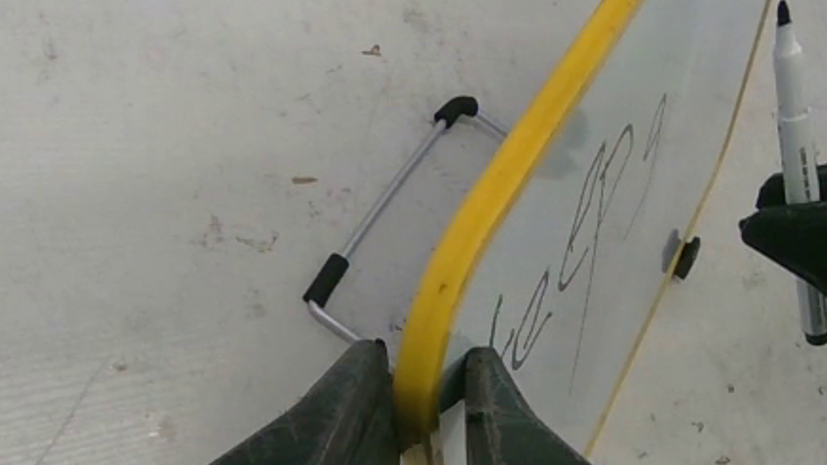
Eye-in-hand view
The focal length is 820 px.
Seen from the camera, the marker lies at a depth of 0.254 m.
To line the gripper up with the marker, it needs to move 0.110 m to the right.
